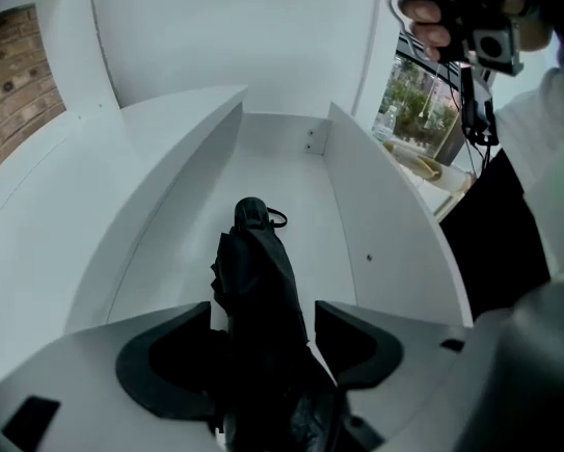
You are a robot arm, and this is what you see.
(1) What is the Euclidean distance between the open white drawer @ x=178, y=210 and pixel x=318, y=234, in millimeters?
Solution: ~212 millimeters.
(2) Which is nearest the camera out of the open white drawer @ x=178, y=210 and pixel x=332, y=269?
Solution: Pixel x=332, y=269.
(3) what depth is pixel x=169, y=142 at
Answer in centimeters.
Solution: ~9.8 centimeters.
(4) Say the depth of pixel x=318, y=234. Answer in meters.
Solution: ~0.209 meters.
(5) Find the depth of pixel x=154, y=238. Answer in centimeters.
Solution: ~17.9 centimeters.
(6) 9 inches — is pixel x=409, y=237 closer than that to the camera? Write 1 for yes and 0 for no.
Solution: 1
